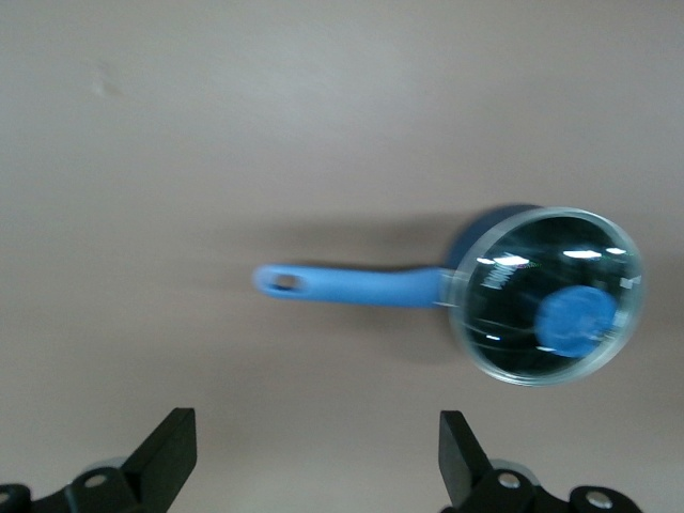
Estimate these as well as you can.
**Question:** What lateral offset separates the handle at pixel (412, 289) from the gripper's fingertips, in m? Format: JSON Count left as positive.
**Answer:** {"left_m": -0.069}

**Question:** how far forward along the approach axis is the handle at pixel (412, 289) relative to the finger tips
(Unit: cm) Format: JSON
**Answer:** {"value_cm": 20.7}

